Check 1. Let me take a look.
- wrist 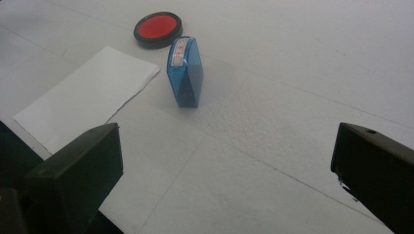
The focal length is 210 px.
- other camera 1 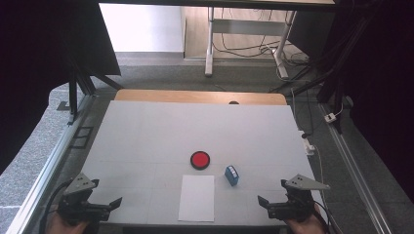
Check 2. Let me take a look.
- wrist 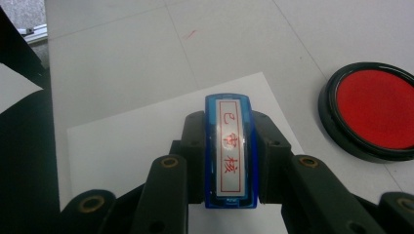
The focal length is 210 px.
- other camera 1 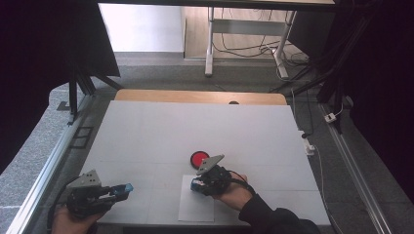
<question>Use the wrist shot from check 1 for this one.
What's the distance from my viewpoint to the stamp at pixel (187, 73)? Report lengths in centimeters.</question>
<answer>18.7 centimeters from the camera.</answer>
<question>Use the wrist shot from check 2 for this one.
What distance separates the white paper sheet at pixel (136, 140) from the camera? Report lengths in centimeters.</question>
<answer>It's roughly 14.5 centimeters from the lens.</answer>
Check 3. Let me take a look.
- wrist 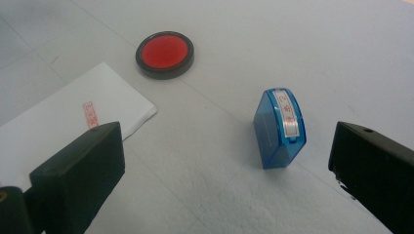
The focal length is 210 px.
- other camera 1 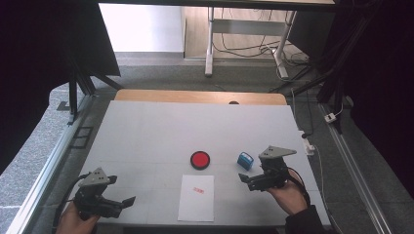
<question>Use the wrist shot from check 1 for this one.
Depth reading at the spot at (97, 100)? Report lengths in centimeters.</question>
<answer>Roughly 25.1 centimeters.</answer>
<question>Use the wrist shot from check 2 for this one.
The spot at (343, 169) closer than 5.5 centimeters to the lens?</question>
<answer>nope</answer>
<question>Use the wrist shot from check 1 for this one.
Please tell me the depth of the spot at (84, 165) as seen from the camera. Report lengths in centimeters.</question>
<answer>That's 6.4 centimeters.</answer>
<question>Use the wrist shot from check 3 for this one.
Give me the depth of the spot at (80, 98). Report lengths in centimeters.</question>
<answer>About 23.7 centimeters.</answer>
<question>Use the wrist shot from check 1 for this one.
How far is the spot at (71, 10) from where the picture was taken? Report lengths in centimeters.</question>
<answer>The camera is 38.1 centimeters from the spot at (71, 10).</answer>
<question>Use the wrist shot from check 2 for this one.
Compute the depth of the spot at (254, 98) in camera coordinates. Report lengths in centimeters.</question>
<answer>Close to 15.3 centimeters.</answer>
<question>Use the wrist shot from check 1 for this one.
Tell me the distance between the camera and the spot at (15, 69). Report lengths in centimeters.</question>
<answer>30.6 centimeters, roughly.</answer>
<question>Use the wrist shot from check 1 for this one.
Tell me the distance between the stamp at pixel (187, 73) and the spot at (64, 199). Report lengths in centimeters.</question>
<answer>Estimated: 14.6 centimeters.</answer>
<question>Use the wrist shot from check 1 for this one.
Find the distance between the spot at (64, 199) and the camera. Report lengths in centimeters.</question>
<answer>That's 5.6 centimeters.</answer>
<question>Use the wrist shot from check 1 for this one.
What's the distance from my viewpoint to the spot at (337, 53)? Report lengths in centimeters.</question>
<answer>Roughly 24.2 centimeters.</answer>
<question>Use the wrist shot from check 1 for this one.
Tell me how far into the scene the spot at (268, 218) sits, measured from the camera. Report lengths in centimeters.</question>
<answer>16.1 centimeters or so.</answer>
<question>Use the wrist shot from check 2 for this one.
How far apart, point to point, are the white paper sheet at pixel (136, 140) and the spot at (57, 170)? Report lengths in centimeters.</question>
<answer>Somewhere around 5.7 centimeters.</answer>
